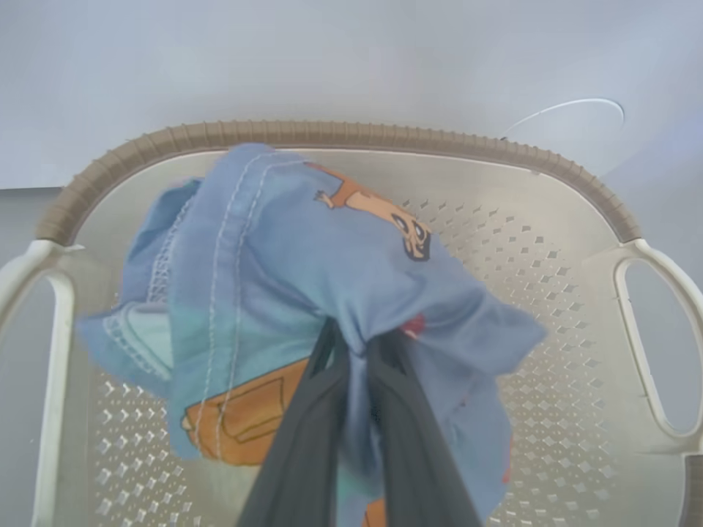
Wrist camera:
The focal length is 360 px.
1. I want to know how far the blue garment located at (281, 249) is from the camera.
3.5 in.
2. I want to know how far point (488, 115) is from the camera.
9.5 in.
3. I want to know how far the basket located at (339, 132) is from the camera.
6.9 in.
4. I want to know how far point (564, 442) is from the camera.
8.8 in.
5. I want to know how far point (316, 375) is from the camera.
3.0 in.
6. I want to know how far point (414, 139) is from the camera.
7.2 in.
